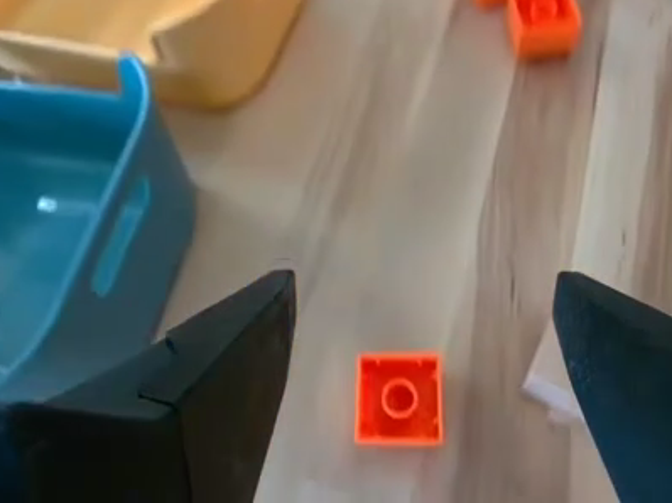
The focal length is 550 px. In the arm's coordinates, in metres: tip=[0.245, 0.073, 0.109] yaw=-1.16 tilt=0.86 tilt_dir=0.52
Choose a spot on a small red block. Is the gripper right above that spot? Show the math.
Small red block: pixel (397, 399)
Spot straight below the gripper: (451, 403)
Offset right in the picture ≈ -0.021 m
Offset up in the picture ≈ 0.000 m
Picture right, in the arm's axes = (cos(yaw), sin(yaw)) = (cos(-1.16), sin(-1.16)) = (0.399, -0.917)
Picture up, in the arm's axes = (-sin(yaw), cos(yaw)) = (0.917, 0.399)
Move = offset right · picture right + offset up · picture up = -0.021 · (0.399, -0.917) + 0.000 · (0.917, 0.399) = (-0.008, 0.019) m
Goal = tip + move = (0.245, 0.073) + (-0.008, 0.019) = (0.237, 0.092) m
Length of the move = √((-0.008)² + 0.019²) = 0.021 m
Lined up (within 0.02 m)? 0.021 ≥ 0.02, so no
